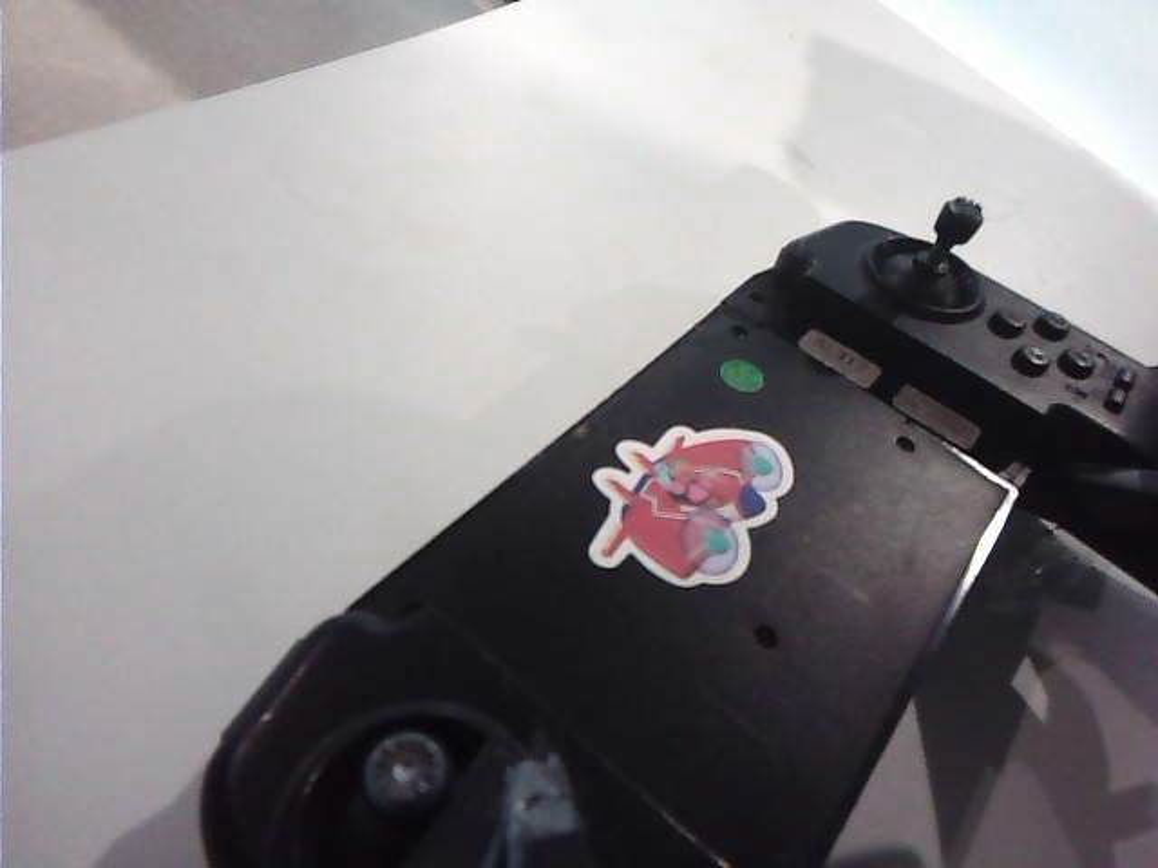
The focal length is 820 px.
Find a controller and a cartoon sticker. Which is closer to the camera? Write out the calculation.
Controller: pixel (654, 659), depth: about 13.7 cm
Cartoon sticker: pixel (690, 496), depth: about 16.1 cm
Compare the depths: 13.7 < 16.1
Closer to the camera: controller
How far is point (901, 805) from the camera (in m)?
0.168
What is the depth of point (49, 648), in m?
0.138
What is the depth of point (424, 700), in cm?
11.0
